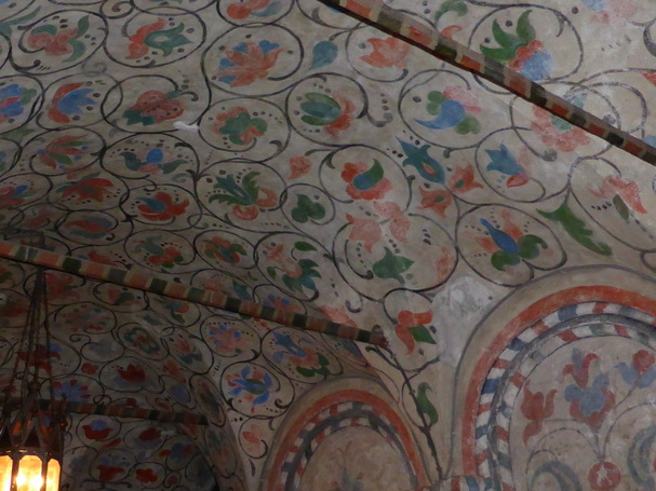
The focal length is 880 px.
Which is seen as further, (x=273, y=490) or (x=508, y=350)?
(x=273, y=490)

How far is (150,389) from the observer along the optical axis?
8730 millimetres

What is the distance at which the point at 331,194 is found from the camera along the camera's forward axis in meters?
5.90

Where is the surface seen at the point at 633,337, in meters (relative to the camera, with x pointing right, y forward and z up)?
(1.75, 5.24, -0.53)

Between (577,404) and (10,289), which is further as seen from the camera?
(10,289)

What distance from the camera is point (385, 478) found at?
6713mm

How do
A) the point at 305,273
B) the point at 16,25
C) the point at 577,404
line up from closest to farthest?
the point at 16,25 → the point at 577,404 → the point at 305,273

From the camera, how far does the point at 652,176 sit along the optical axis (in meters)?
4.62

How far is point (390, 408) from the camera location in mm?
6741

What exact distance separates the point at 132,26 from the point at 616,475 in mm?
3634

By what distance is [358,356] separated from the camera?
6.71 metres

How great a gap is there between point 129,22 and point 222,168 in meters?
1.57

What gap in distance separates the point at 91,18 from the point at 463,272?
289cm

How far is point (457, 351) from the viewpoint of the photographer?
20.1ft

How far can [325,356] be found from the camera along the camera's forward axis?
7.17 m

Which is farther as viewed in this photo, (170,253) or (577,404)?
(170,253)

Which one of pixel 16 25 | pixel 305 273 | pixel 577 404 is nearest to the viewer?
pixel 16 25

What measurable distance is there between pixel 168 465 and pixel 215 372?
2043mm

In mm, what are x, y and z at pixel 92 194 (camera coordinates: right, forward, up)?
(-1689, 6213, 365)

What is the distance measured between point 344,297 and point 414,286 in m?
0.64

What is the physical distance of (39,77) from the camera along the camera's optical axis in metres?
4.70

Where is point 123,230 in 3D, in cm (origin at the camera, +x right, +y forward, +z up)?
(-158, 673, 12)

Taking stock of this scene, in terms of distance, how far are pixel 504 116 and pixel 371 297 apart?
1.94 meters
